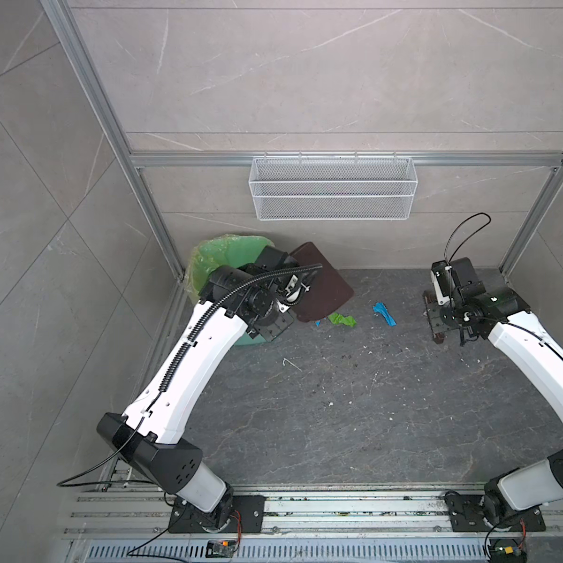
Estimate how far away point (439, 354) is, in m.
1.017
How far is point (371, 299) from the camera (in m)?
1.151
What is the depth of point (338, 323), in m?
1.074
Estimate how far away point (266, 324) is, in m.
0.614
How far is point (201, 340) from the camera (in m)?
0.444
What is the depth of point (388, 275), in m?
1.231
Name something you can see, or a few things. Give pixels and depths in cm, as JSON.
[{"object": "blue paper scrap", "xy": [380, 307], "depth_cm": 110.7}, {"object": "white wire mesh basket", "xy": [280, 189], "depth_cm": 91.3}]
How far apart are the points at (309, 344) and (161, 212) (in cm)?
63.7
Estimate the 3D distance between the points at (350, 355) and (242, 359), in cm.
31.7
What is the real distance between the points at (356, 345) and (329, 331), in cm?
9.6
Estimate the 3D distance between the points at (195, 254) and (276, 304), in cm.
45.9
